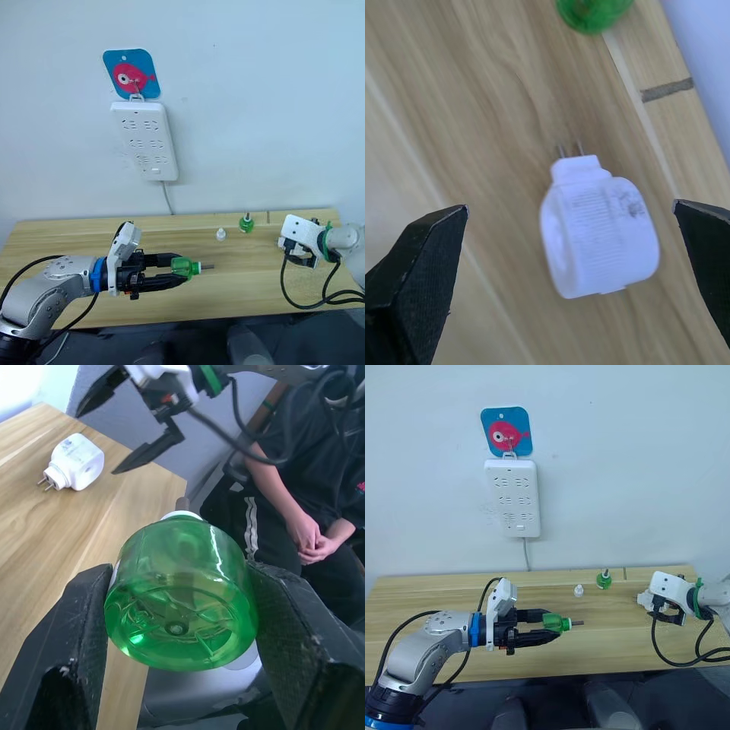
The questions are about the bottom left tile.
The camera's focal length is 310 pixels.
Give me the width of the white rounded plug-in heater at pixel [76, 461], please.
6.4 centimeters
